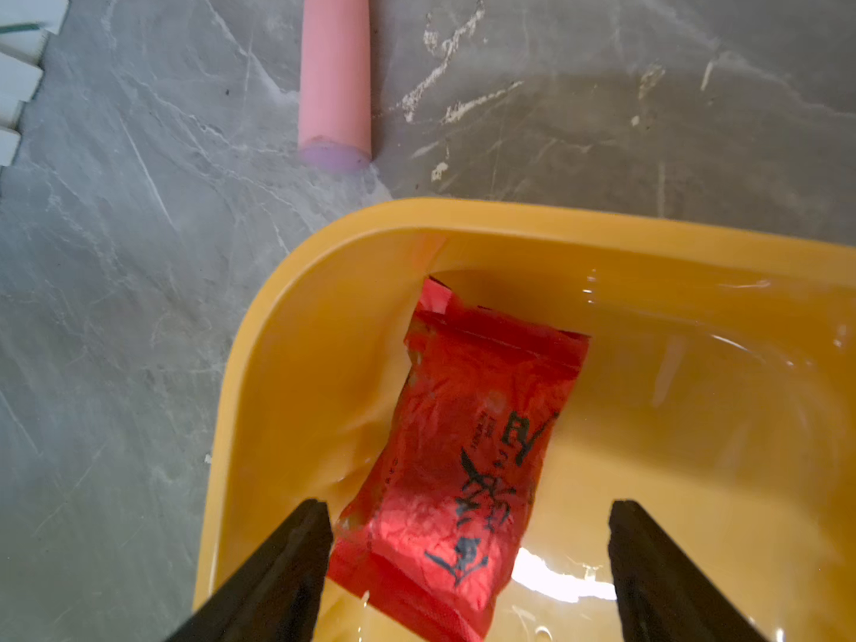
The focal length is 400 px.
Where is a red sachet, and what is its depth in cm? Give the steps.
Pixel: (432, 524)
Edges: (386, 445), (533, 499)
Size in pixels = sqrt((533 - 386)^2 + (499 - 445)^2) = 157 px
Actual size: about 4.6 cm
Distance from the camera = focal length * actual size / size in pixels = 400 * 4.6 / 157 = 11.7 cm
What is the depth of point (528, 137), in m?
0.143
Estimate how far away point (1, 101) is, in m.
0.210
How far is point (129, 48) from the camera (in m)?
0.199
